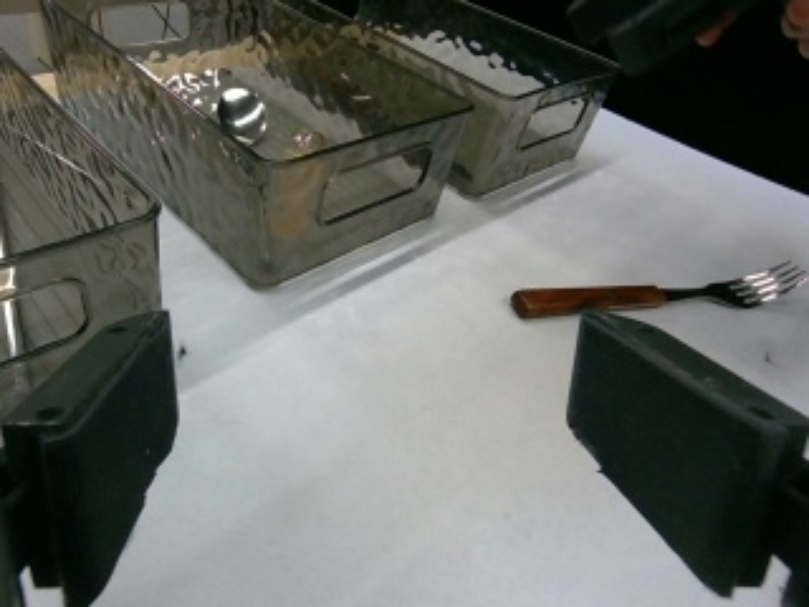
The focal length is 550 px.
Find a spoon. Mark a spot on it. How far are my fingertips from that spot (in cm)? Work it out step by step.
Where the fingertips would meet: at (377, 340), depth ~ 11.4 cm
Spoon: at (238, 107), depth ~ 39.0 cm
Ahead = object depth - fingertip depth = 39.0 - 11.4 = 27.6 cm
Right of the fingertips ~ -7.5 cm
Down from the fingertips ~ -14.8 cm
Total distance = sqrt(ahead**2 + right**2 + down**2) = sqrt(27.6**2 + (-7.5)**2 + (-14.8)**2) = 32.2 cm
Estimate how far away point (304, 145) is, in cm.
41.1
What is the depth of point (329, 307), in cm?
29.0
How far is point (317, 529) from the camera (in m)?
0.202
